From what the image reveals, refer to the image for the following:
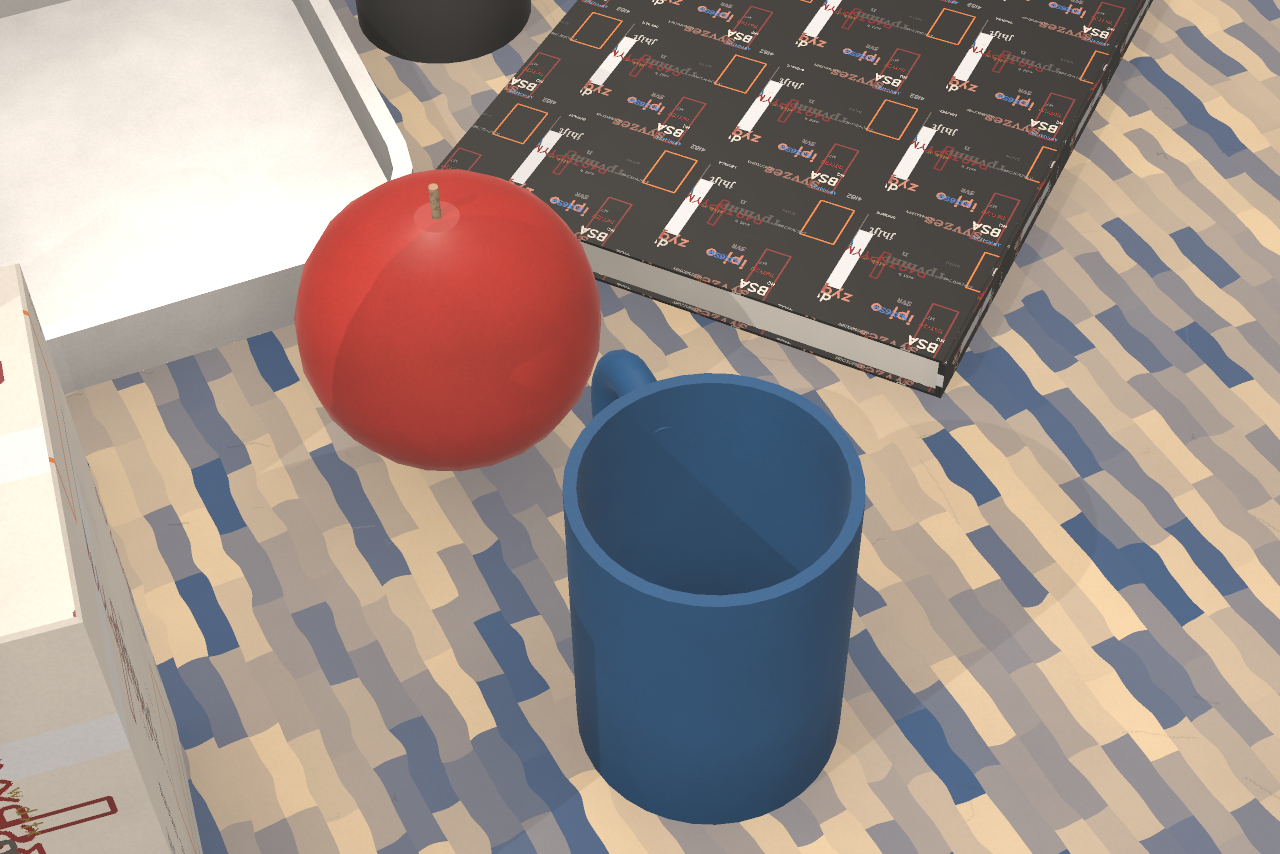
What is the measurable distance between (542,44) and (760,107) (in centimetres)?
7.7

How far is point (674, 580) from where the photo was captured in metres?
0.508

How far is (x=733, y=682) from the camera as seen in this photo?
0.434 meters

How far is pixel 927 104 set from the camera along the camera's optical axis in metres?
0.631

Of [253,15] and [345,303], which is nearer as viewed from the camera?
[345,303]

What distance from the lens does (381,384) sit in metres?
0.505

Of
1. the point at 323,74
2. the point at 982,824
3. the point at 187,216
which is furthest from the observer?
the point at 323,74

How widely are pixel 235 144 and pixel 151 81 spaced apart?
0.149 feet

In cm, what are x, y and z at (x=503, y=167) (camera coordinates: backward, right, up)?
(-61.4, -4.2, 8.0)

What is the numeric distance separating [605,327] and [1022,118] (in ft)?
0.496

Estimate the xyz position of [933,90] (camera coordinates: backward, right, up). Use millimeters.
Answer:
(-636, 93, 107)

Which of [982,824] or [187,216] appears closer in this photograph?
[982,824]

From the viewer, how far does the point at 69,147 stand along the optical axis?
2.102ft

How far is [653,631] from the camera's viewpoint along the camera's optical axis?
42.4cm

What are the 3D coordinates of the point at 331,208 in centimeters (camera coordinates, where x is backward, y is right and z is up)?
(-62.0, -9.6, 6.8)

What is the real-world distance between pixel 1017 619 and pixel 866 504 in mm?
53

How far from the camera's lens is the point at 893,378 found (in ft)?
1.879

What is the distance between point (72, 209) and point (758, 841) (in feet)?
0.988

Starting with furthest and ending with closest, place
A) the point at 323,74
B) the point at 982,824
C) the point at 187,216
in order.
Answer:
the point at 323,74, the point at 187,216, the point at 982,824

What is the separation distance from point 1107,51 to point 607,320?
0.193m

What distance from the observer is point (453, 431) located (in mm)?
511

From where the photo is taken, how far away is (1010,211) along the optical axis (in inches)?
23.54

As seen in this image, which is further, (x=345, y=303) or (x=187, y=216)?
(x=187, y=216)
